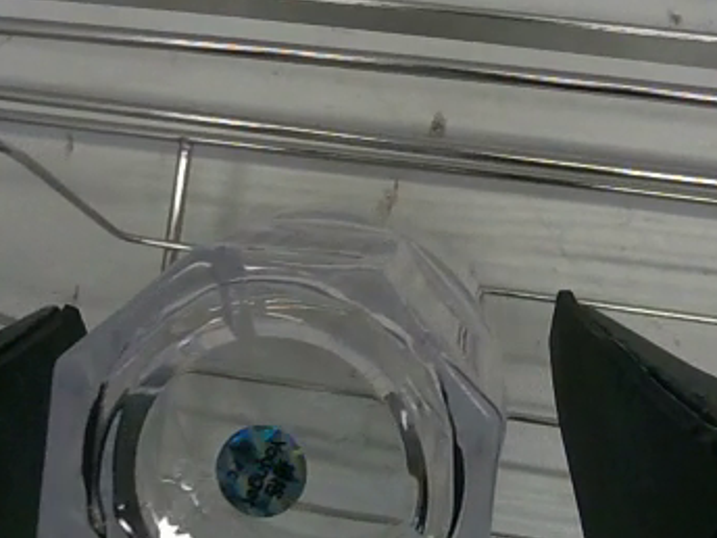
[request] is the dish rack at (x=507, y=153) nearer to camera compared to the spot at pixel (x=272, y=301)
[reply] No
